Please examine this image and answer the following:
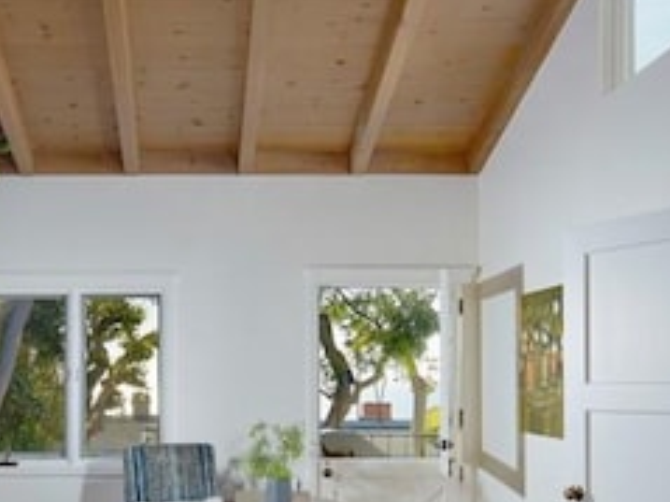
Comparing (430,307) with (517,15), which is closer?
(517,15)

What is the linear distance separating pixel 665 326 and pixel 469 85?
2.52m

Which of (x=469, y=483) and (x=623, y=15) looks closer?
(x=623, y=15)

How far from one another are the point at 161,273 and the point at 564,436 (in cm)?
274

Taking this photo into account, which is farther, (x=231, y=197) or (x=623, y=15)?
(x=231, y=197)

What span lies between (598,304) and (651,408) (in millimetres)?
457

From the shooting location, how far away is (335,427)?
20.3 feet

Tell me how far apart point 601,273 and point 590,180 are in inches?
35.4

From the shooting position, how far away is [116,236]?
6040 mm

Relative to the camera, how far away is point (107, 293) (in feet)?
19.8

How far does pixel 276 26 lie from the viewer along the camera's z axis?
16.7 feet

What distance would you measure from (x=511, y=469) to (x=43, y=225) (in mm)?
3111

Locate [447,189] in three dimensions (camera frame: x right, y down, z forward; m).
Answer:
(0.67, -0.36, 6.40)

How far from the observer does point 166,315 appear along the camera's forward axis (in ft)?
19.8

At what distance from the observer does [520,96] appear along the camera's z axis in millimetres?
5600

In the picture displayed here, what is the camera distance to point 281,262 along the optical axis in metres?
6.18

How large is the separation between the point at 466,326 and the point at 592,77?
2000 millimetres

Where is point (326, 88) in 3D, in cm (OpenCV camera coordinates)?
(-7, -88, 564)

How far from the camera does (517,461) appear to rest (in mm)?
5416

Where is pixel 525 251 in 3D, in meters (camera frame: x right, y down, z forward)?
(0.99, 0.02, 5.47)

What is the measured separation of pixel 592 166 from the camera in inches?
183
